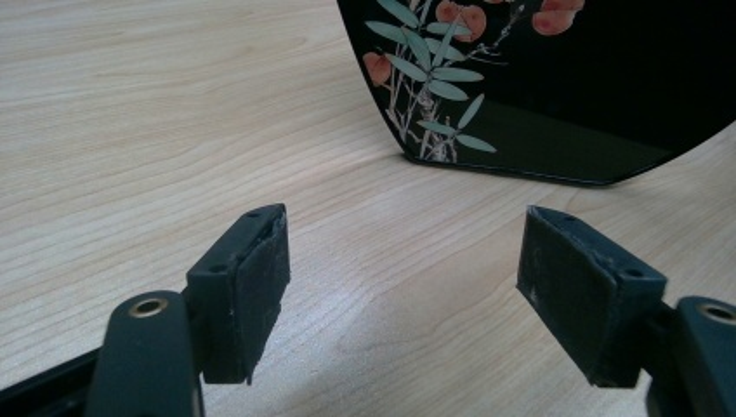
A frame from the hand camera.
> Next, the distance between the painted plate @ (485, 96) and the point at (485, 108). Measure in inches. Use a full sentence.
As the crow flies, the painted plate @ (485, 96) to the point at (485, 108) is 0.2 in.
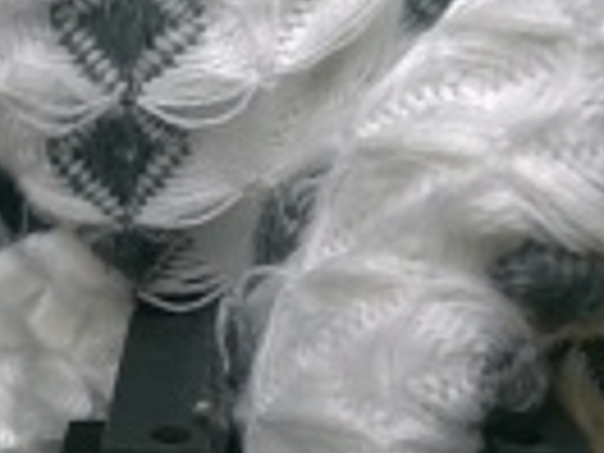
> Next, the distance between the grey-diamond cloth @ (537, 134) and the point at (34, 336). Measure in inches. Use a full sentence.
As the crow flies, the grey-diamond cloth @ (537, 134) to the point at (34, 336) is 2.0 in.
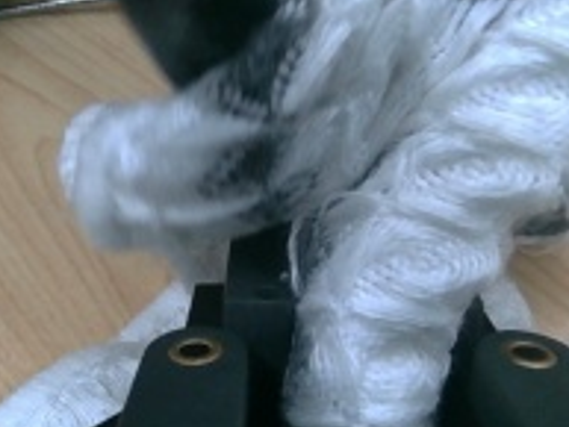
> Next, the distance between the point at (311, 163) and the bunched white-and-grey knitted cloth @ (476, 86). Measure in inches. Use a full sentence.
As the crow flies, the point at (311, 163) to the bunched white-and-grey knitted cloth @ (476, 86) is 0.8 in.
